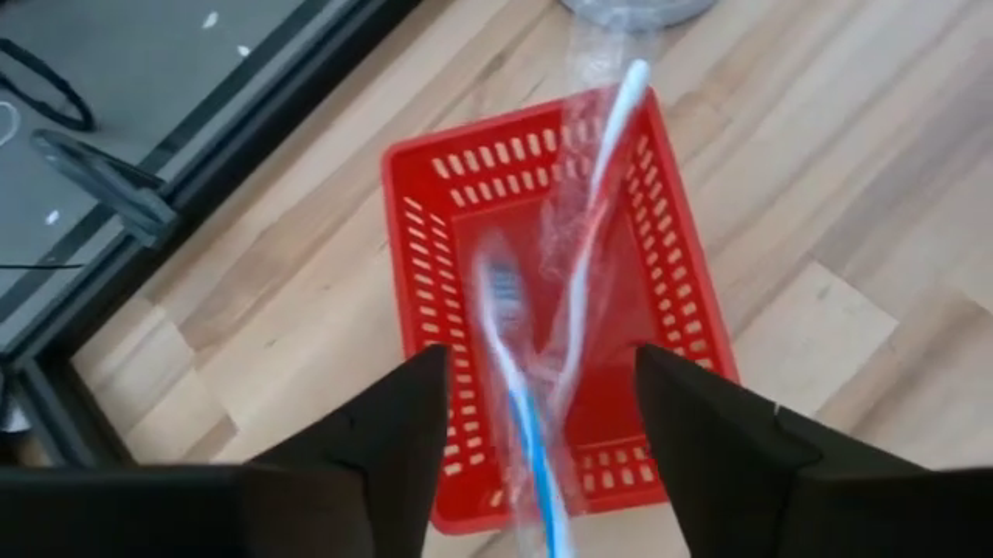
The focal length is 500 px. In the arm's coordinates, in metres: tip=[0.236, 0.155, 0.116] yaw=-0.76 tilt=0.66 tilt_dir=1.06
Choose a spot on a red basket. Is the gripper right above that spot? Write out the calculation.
Red basket: pixel (410, 171)
Going straight down, the gripper lands at: (570, 396)
Offset right in the picture ≈ -0.063 m
Offset up in the picture ≈ 0.094 m
Picture right, in the arm's axes = (cos(yaw), sin(yaw)) = (cos(-0.76), sin(-0.76)) = (0.725, -0.689)
Picture up, in the arm's axes = (-sin(yaw), cos(yaw)) = (0.689, 0.725)
Move = offset right * picture right + offset up * picture up = -0.063 * (0.725, -0.689) + 0.094 * (0.689, 0.725) = (0.019, 0.112) m
New position = tip + move = (0.236, 0.155) + (0.019, 0.112) = (0.255, 0.267) m
Length of the move = sqrt(0.019^2 + 0.112^2) = 0.114 m
Lined up (within 0.02 m)? 0.114 >= 0.02, so no
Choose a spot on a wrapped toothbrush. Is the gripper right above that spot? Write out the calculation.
Wrapped toothbrush: pixel (520, 388)
Going straight down, the gripper lands at: (570, 396)
Offset right in the picture ≈ -0.018 m
Offset up in the picture ≈ 0.003 m
Picture right, in the arm's axes = (cos(yaw), sin(yaw)) = (cos(-0.76), sin(-0.76)) = (0.725, -0.689)
Picture up, in the arm's axes = (-sin(yaw), cos(yaw)) = (0.689, 0.725)
Move = offset right * picture right + offset up * picture up = -0.018 * (0.725, -0.689) + 0.003 * (0.689, 0.725) = (-0.011, 0.015) m
New position = tip + move = (0.236, 0.155) + (-0.011, 0.015) = (0.225, 0.170) m
Length of the move = sqrt((-0.011)^2 + 0.015^2) = 0.019 m
Lined up (within 0.02 m)? 0.019 < 0.02, so yes
